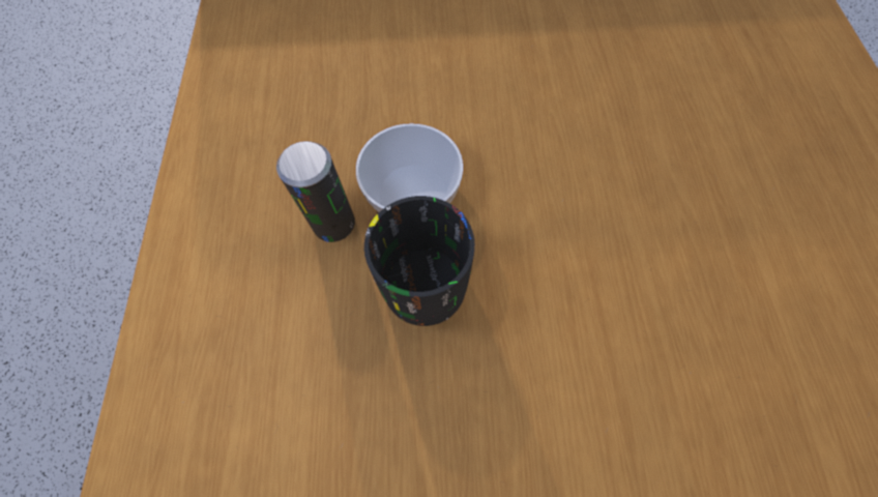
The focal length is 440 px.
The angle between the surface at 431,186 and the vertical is 90°.
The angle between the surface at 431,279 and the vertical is 90°.
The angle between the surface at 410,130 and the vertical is 8°.
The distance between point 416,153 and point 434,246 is 132 millimetres.
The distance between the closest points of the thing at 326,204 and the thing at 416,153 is 17 millimetres.
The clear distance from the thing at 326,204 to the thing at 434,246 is 61 millimetres.
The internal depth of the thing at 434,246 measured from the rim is 114 millimetres.
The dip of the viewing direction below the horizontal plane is 66°.
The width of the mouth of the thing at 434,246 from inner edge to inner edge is 94 millimetres.
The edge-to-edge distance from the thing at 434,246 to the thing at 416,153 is 13 millimetres.
